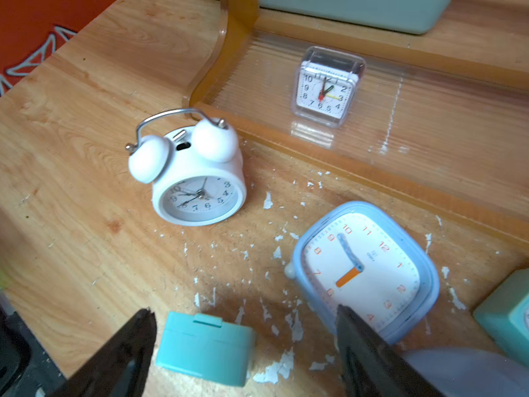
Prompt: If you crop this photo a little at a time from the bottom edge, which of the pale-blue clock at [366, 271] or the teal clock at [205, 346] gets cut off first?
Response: the teal clock

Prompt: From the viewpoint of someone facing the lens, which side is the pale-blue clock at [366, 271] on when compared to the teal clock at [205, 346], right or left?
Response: left

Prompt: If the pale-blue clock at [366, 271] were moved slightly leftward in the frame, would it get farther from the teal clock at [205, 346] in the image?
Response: no

